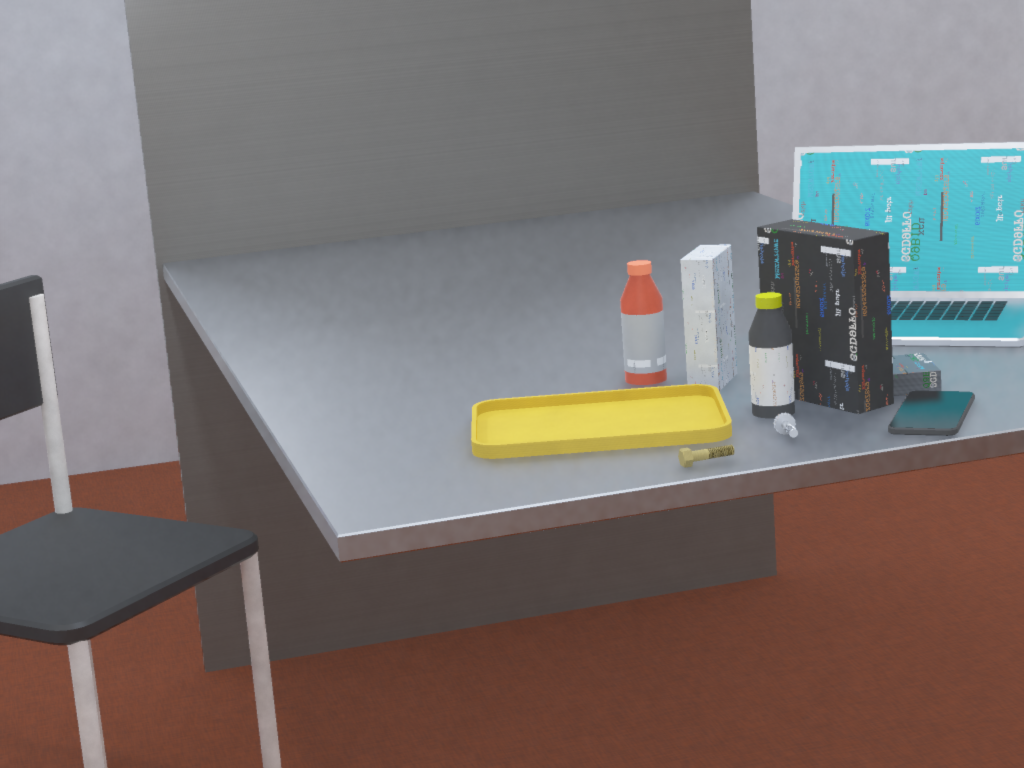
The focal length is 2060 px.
How far back is the point at (771, 647) relative to the bolt near (785, 424), as seen by the camera?
4.8 ft farther.

the depth at the laptop near (932, 231)?
The camera is 9.5 ft from the laptop near (932, 231).

How far does the camera sit from the bottle near (643, 327)?
That's 8.4 ft.

Camera distance of the point at (294, 259)?
Around 11.8 ft.

Is the point at (1019, 215) further back in the scene than the point at (768, 227)? (yes/no)
yes

Which is more close to camera, the point at (179, 552) or the point at (660, 363)?
The point at (660, 363) is closest.

